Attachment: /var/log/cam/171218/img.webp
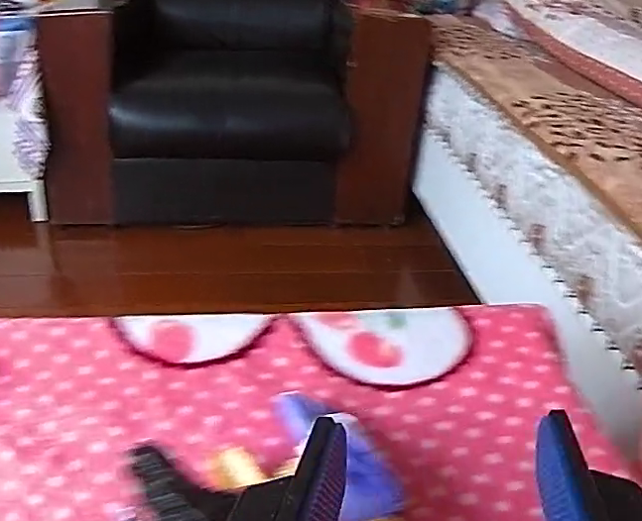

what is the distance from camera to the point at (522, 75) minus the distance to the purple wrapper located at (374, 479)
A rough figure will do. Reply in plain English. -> The point at (522, 75) is farther from the camera than the purple wrapper located at (374, 479) by 3 feet.
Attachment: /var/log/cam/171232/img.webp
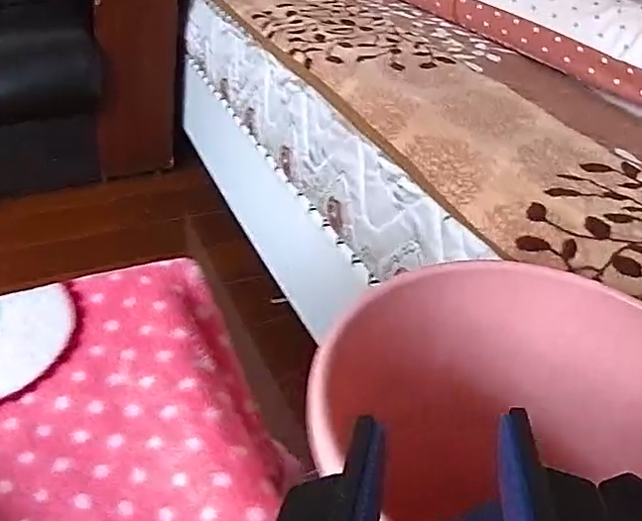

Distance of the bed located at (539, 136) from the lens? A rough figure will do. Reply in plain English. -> The distance from the camera to the bed located at (539, 136) is 2 feet.
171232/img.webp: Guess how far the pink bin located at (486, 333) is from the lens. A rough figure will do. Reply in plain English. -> The camera is separated from the pink bin located at (486, 333) by 1 foot.
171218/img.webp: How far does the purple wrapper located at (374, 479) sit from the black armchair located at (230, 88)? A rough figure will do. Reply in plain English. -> As the crow flies, the black armchair located at (230, 88) to the purple wrapper located at (374, 479) is 4 feet.
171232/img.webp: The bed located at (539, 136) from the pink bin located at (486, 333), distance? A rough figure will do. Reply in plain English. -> A straight line from the bed located at (539, 136) to the pink bin located at (486, 333) would be 1 foot long.
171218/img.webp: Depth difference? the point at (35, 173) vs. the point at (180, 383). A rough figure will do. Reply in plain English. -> With the point at (180, 383) set to zero depth, the point at (35, 173) sits at 3 feet.
